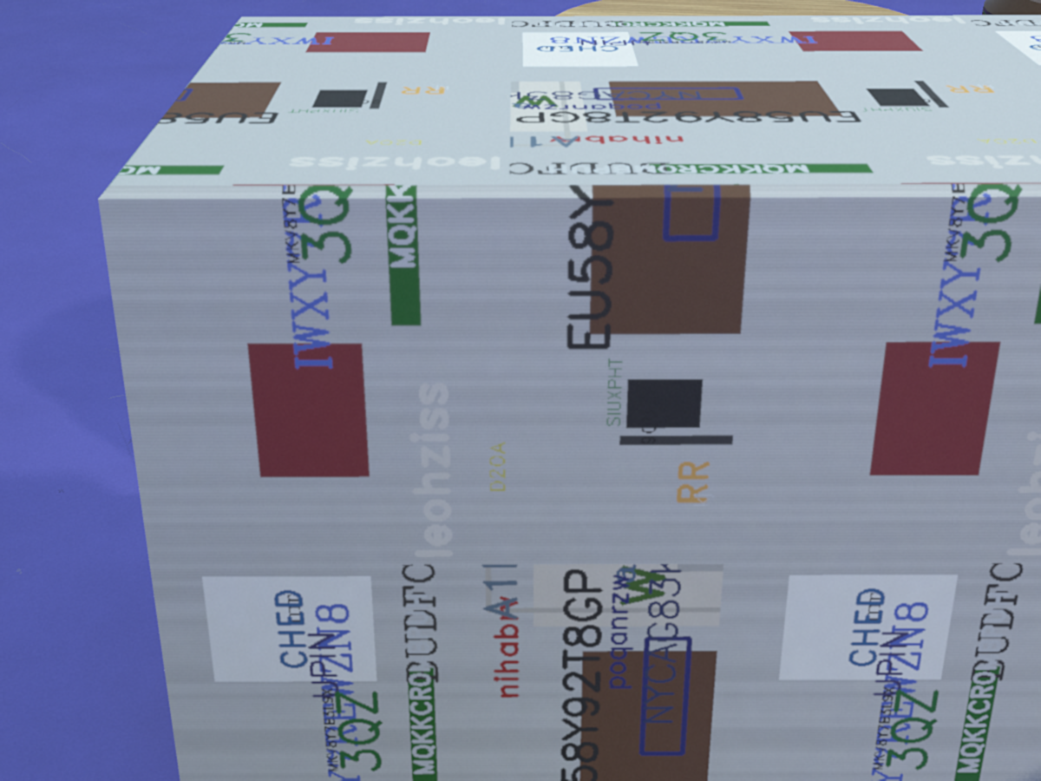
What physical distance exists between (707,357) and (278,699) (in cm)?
5.2

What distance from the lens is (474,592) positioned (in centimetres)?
12.9

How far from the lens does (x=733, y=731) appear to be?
0.137 meters

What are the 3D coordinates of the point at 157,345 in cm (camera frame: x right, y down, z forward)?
(-3.0, -0.4, 11.8)

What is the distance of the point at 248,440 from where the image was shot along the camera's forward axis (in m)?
0.122

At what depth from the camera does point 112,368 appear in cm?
44.6

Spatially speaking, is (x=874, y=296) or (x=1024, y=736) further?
(x=1024, y=736)

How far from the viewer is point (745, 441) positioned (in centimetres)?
12.2

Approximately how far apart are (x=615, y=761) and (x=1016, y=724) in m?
0.038

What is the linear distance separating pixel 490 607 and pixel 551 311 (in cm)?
3.0

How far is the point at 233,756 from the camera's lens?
0.453 feet

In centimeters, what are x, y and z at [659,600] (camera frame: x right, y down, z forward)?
(1.3, 1.9, 13.0)

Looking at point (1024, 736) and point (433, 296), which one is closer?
point (433, 296)

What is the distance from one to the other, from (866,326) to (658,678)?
39 millimetres

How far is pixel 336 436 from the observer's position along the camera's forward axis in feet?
0.401

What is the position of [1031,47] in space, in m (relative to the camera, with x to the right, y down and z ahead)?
(0.054, -0.037, 0.153)

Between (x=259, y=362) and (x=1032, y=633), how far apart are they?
74mm

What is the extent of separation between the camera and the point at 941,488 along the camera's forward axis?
12.5 centimetres

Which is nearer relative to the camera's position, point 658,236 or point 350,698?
point 658,236

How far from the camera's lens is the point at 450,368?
0.119m

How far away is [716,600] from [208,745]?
5.0 cm
